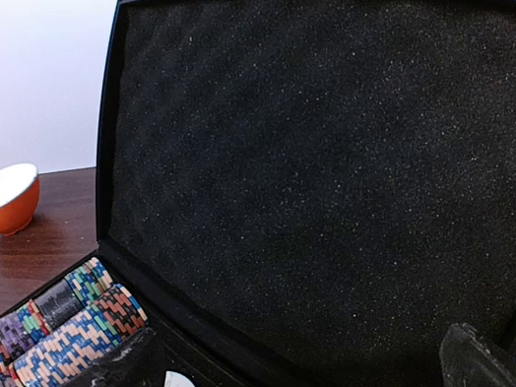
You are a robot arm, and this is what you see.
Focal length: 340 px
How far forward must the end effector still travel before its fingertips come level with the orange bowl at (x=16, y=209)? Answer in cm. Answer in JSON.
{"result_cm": 18}

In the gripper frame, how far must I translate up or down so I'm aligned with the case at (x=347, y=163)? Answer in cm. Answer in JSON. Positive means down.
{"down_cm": -4}

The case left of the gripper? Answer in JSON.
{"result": false}

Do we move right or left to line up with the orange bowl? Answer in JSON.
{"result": "left"}

